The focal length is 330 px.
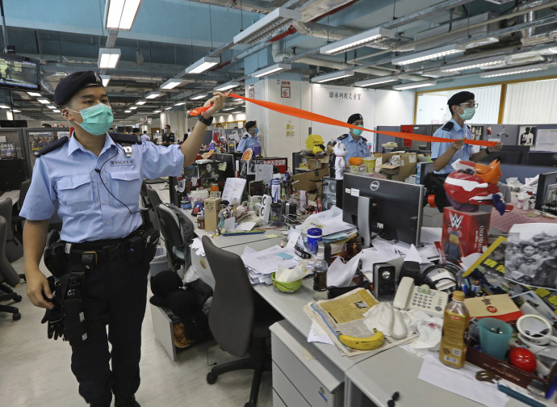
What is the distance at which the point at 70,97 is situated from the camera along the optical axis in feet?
4.89

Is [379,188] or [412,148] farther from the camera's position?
[412,148]

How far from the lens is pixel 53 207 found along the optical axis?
1.53 metres

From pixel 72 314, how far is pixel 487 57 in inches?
328

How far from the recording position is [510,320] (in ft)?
3.80

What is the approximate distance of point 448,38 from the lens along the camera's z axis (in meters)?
5.72

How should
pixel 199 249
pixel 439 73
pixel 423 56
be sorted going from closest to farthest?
pixel 199 249 → pixel 423 56 → pixel 439 73

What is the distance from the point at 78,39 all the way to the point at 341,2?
7465 millimetres

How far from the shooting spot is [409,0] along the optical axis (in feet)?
18.0

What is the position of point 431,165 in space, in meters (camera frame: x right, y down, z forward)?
(1.87, -0.47, 4.00)

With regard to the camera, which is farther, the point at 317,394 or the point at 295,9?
the point at 295,9

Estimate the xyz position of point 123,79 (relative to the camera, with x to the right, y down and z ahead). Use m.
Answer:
(-4.53, -3.63, 9.60)

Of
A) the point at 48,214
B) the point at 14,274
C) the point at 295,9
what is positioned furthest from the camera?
the point at 295,9

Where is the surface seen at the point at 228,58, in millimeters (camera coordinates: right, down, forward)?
(-1530, -4394, 9945)

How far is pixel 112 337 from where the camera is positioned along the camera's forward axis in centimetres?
169

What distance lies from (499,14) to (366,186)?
501 cm

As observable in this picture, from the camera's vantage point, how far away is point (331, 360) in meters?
1.16

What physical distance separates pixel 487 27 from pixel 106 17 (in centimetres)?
593

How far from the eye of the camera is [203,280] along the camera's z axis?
8.21ft

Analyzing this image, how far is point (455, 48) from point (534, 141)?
2015 millimetres

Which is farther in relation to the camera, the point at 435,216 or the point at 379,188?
the point at 435,216

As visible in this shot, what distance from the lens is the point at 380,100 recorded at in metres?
11.8

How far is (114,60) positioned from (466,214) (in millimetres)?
6440
